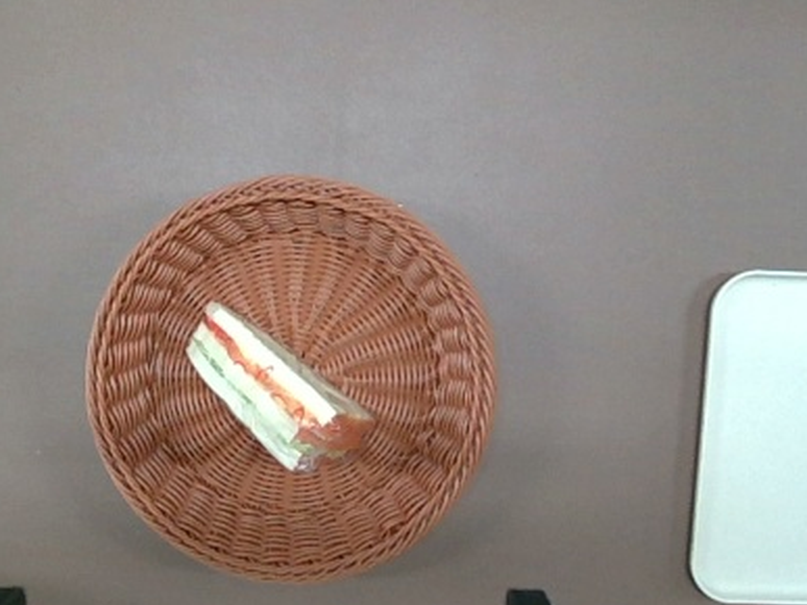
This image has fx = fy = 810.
Q: If the ratio of the length of the basket at (161, 280) to the length of the sandwich were reported as less than 1, would that be an error?
A: yes
Q: Suppose the sandwich gets the label 'smaller item' and the basket at (161, 280) gets 'larger item'. Is that labeling mistaken?
A: no
Q: If the basket at (161, 280) were pushed a little toward the left edge of the frame, would it get farther from the centre?
A: yes
